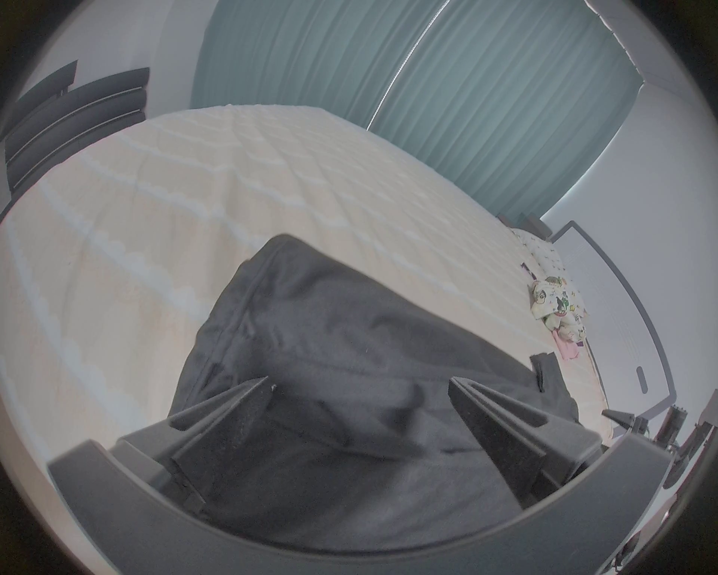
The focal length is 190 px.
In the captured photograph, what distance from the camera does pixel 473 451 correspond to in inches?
4.46

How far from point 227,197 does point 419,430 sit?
256 mm

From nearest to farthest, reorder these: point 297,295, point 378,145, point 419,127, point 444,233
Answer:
point 297,295
point 444,233
point 378,145
point 419,127

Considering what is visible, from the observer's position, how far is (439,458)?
10.2cm

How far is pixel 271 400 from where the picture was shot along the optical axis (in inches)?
3.59

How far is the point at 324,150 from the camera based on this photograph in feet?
1.17

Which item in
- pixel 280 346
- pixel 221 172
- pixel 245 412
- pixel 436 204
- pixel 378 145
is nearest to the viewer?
pixel 245 412

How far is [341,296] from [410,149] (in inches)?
60.30

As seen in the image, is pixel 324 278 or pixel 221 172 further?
pixel 221 172

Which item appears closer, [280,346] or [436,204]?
[280,346]

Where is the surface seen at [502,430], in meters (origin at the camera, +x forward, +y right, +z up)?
(0.047, 0.050, -0.049)

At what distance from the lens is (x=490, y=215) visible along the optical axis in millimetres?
1089

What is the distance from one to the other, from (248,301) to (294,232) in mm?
86

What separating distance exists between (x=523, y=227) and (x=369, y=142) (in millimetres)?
1667

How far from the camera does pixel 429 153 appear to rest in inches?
47.92

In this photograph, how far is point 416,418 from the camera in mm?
117

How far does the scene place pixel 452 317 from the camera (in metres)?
0.21

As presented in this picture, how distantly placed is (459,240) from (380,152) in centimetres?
44.9

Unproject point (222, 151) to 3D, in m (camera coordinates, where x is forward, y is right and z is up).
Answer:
(0.203, -0.190, 0.192)

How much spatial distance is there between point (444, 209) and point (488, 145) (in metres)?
1.25

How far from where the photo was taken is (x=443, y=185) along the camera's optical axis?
788mm

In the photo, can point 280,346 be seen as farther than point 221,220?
No

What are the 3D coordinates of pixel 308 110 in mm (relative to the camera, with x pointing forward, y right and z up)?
(698, -231, 829)
